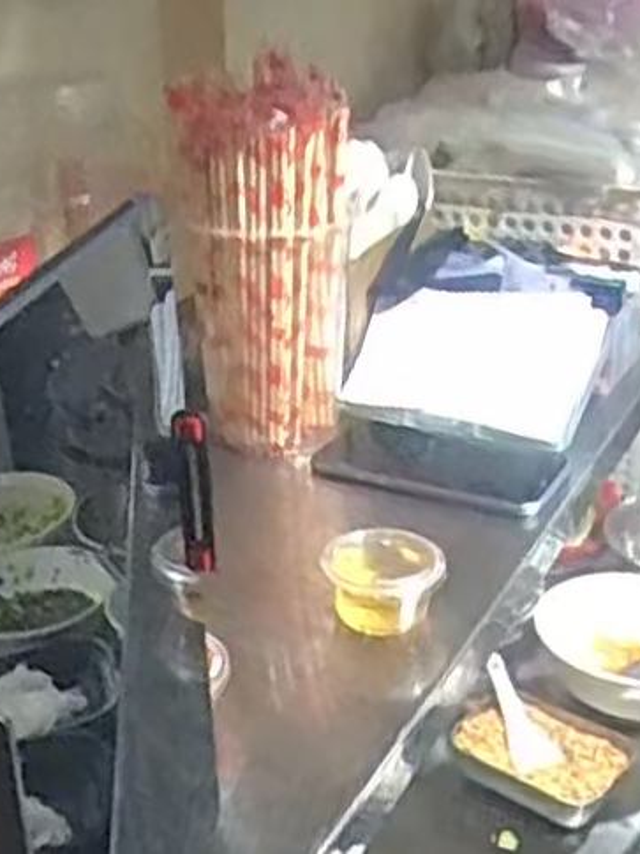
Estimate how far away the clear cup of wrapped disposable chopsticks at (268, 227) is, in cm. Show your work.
Edges: (260, 54), (297, 457)
Actual size ≈ 25.8 cm
Apparent size = √((297 - 260)² + (457 - 54)²) = 405 px
Focal length ≈ 1220 px
Distance = focal length · actual size / apparent size = 1220 · 25.8 / 405 = 77.7 cm
